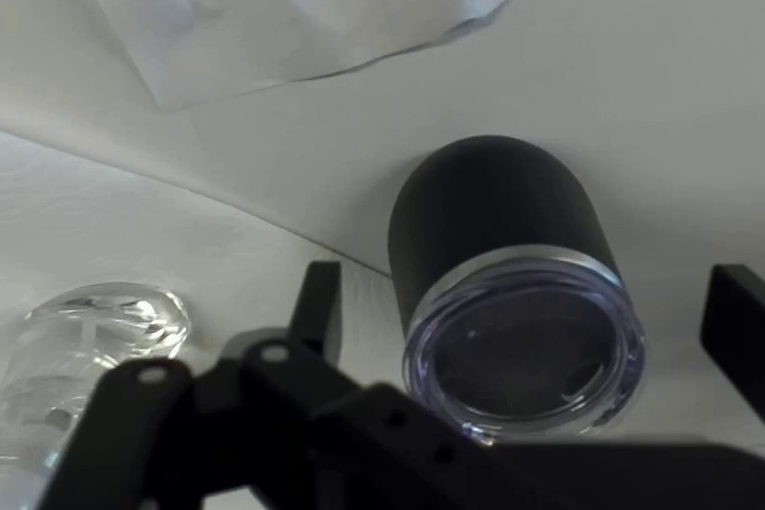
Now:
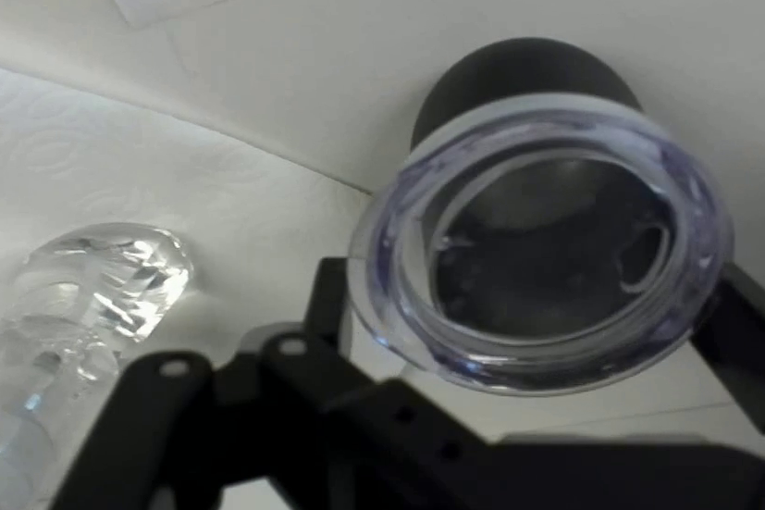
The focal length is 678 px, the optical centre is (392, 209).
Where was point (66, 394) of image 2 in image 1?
hidden
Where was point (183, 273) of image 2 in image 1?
[182, 330]
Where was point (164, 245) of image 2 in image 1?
[165, 305]
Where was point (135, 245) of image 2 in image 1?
[137, 305]
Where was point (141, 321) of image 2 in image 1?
hidden
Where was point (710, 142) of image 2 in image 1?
[665, 236]
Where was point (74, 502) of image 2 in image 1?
on the gripper
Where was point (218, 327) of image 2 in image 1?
hidden
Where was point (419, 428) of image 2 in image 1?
on the gripper
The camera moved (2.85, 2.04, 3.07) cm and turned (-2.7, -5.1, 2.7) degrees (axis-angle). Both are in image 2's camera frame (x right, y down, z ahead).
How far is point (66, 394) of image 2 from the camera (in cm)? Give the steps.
Match in image 1: hidden, so can't triangulate
Depth by eye ≈ 26.1 cm
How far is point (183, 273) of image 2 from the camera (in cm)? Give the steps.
Match in image 1: (182, 330)
Lens distortion: small
Corrected for the turn = (182, 330) rotated by (2.7, 5.1, -2.7) degrees = (253, 303)
Parallax in x = 253 - 183 = 70 px
Pixels from centre = 253 - 392 = -139 px
Depth = (focal length · move right - pixels from centre · move ahead) / parallax = (678 · 2.85 - (-139) · 3.07) / 70 = (1932.3 - (-426.73)) / 70 = 2359.03 / 70 = 33.7 cm
